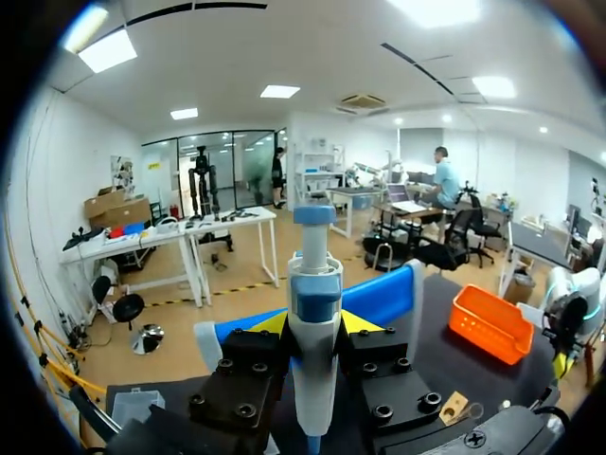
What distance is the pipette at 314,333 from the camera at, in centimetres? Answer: About 8.7 cm from the camera.
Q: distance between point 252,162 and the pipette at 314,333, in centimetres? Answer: It comes to 589.0 cm.
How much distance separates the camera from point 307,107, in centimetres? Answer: Looks like 395.8 cm.
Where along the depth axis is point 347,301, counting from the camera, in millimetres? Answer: The depth is 212 mm.
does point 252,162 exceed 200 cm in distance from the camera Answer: Yes.
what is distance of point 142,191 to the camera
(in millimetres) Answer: 3833 mm from the camera.
